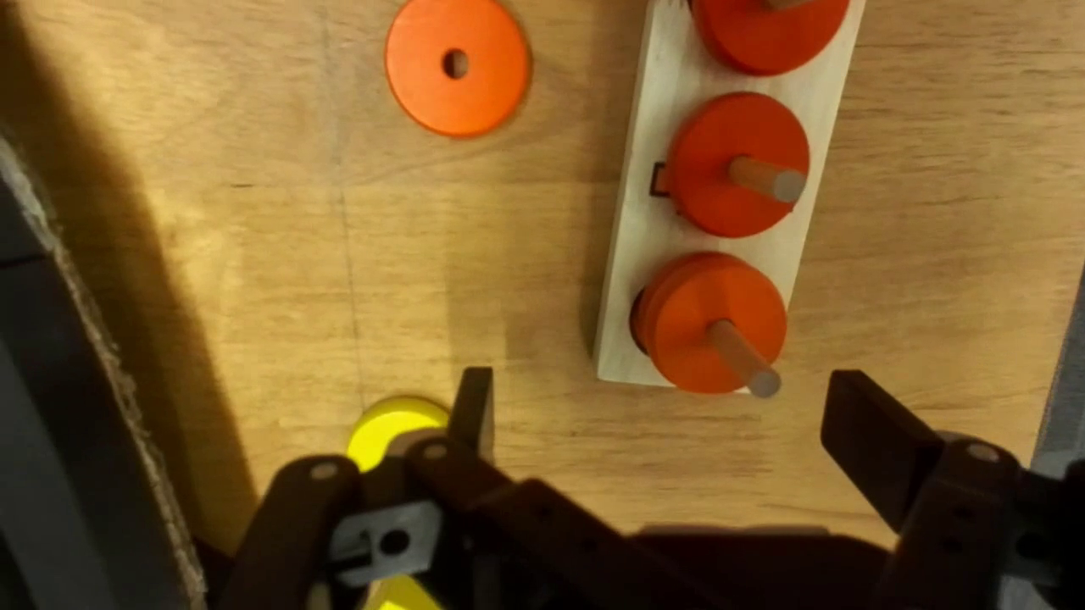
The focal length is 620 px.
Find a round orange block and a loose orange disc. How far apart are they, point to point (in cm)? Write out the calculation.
Round orange block: at (682, 335), depth ≈ 16.8 cm
Loose orange disc: at (423, 75), depth ≈ 16.4 cm
Offset in the image plane ≈ 9.8 cm
Depth offset = 16.8 − 16.4 = 0.4 cm
Total distance = √(offset in the image plane² + depth offset²) = √(9.8² + 0.4²) = 9.8 cm
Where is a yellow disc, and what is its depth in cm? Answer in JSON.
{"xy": [391, 423], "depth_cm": 19.6}
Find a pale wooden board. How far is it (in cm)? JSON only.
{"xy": [625, 329], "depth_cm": 18.8}
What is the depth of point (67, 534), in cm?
15.1
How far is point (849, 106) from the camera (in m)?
0.179
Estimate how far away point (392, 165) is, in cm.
18.1
